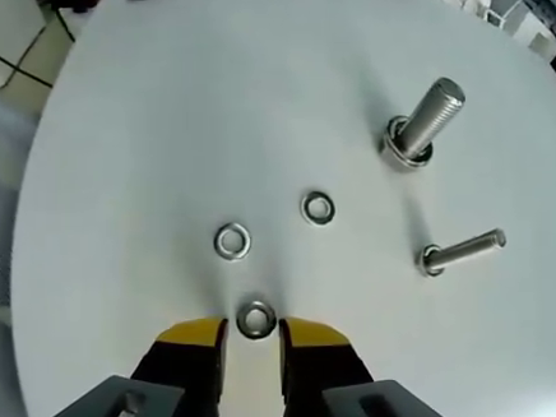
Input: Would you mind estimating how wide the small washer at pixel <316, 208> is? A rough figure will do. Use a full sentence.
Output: The estimated width of the small washer at pixel <316, 208> is 2 cm.
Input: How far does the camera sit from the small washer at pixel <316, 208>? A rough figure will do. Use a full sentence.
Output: The range from the camera to the small washer at pixel <316, 208> is 15 cm.
